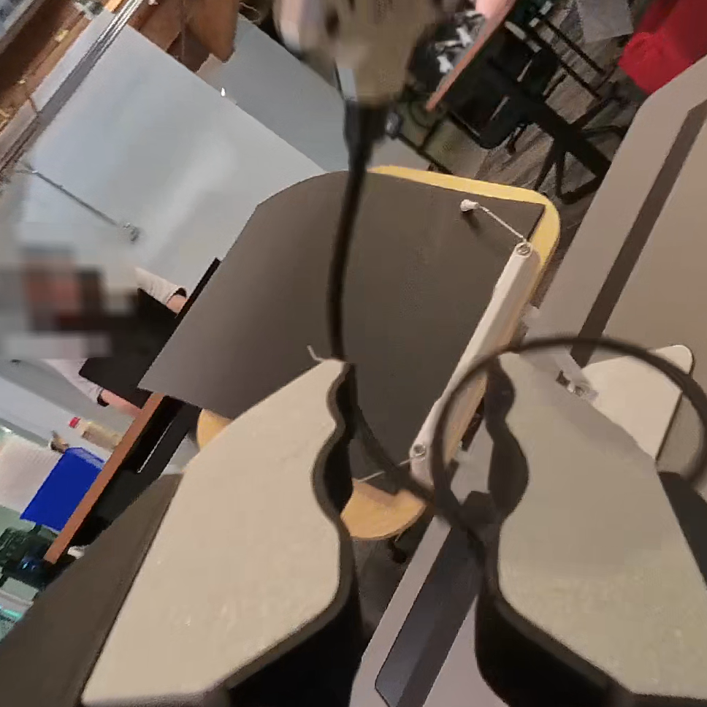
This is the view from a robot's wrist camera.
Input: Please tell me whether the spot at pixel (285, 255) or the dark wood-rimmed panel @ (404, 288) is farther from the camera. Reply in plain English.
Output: The spot at pixel (285, 255).
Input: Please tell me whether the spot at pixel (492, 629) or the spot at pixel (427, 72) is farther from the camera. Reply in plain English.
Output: The spot at pixel (427, 72).
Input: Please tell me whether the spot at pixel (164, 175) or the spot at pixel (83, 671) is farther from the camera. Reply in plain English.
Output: The spot at pixel (164, 175).
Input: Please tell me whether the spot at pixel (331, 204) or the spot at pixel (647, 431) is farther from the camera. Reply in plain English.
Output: The spot at pixel (331, 204).
